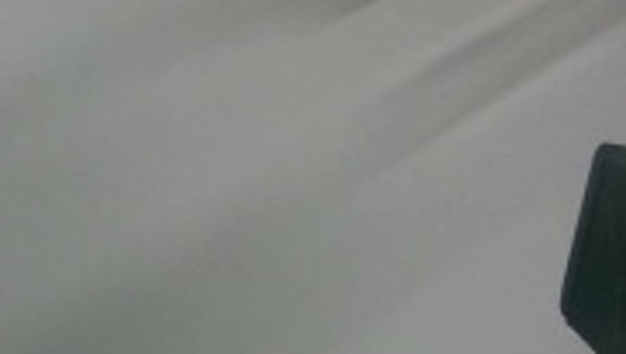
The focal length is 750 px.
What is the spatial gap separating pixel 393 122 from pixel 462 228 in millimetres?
34

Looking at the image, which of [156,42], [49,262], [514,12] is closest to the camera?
[49,262]

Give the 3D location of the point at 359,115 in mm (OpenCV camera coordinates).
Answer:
(11, -17, 210)

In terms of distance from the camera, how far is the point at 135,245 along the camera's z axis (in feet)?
0.581

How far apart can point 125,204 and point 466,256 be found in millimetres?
89

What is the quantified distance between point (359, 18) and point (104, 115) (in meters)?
0.080

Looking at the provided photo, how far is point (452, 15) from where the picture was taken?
9.12 inches

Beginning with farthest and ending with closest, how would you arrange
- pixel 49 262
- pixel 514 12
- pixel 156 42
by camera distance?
pixel 514 12
pixel 156 42
pixel 49 262

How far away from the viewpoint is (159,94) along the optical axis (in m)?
0.193

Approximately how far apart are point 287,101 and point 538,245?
76 millimetres

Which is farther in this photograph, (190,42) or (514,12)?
(514,12)

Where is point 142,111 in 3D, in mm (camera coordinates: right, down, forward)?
(-44, -17, 190)

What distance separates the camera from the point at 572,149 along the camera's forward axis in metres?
0.227

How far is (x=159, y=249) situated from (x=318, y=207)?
0.043 m

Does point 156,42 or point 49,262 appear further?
point 156,42

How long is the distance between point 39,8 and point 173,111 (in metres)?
0.046

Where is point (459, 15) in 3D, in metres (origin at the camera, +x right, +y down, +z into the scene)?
(0.041, -0.047, 0.232)

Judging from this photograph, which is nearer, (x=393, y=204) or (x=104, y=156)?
(x=104, y=156)

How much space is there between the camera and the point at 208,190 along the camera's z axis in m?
0.188

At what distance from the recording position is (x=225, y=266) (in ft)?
0.599

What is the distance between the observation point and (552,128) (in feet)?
0.748

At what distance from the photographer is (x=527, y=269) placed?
0.685 ft

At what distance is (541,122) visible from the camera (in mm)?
227
